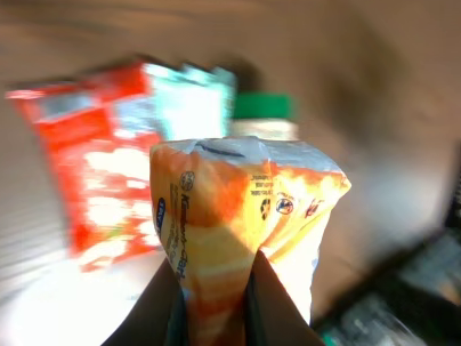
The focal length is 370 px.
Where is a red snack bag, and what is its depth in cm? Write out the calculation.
Position in the image: (91, 115)
Endpoints: (76, 81), (131, 256)
Apparent span = √((131 - 76)² + (256 - 81)²) = 183 px
Real span ≈ 15.8 cm
Distance from the camera = focal length · real span / apparent span = 370 · 15.8 / 183 = 31.9 cm
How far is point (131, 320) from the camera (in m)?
0.061
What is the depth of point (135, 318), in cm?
6.2
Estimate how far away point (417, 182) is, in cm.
56.5
